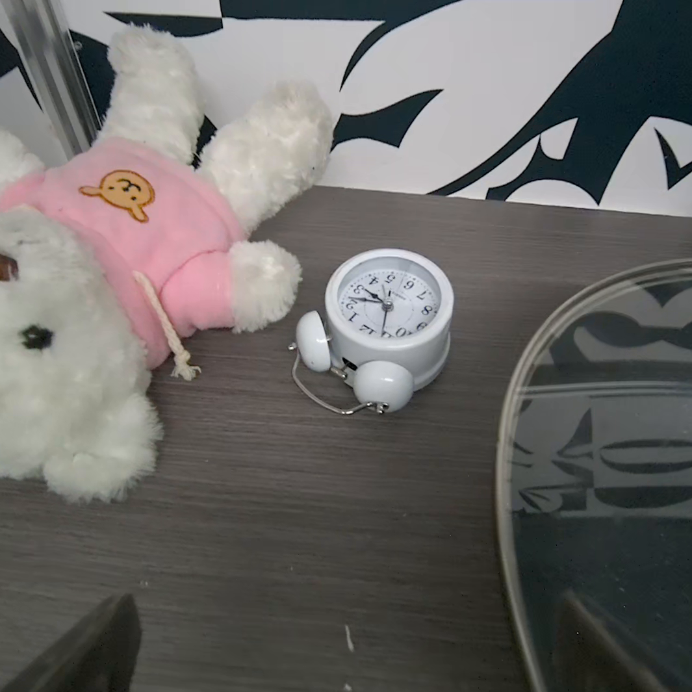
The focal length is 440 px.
How should I move, left or right, to get my gripper in line with the teddy bear seen at (x=6, y=350)?
a) left
b) right
=> a
Tell me the sideways offset of the alarm clock seen at (x=379, y=342) relative to the end effector.
a) 24 millimeters to the left
b) 24 millimeters to the right
=> b
In camera terms, does the TCP go up or down to point at the teddy bear seen at (x=6, y=350)?
a) down
b) up
=> b
